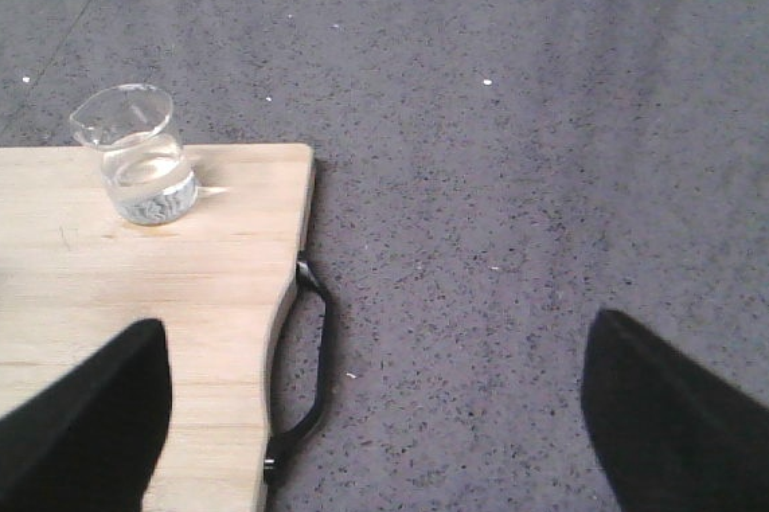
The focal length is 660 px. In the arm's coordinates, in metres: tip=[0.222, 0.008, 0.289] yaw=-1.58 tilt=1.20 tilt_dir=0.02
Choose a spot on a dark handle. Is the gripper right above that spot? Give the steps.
Dark handle: pixel (282, 444)
Spot straight below the gripper: below the picture
Offset right in the picture: about -0.056 m
Offset up in the picture: about 0.063 m
Picture right, in the arm's axes = (cos(yaw), sin(yaw)) = (cos(-1.58), sin(-1.58)) = (-0.009, -1.000)
Picture up, in the arm's axes = (-sin(yaw), cos(yaw)) = (1.000, -0.009)
Move = offset right * picture right + offset up * picture up = -0.056 * (-0.009, -1.000) + 0.063 * (1.000, -0.009) = (0.064, 0.055) m
Goal = tip + move = (0.222, 0.008) + (0.064, 0.055) = (0.286, 0.063) m
Length of the move = sqrt(0.064^2 + 0.055^2) = 0.084 m
Lined up (within 0.02 m)? 0.084 >= 0.02, so no
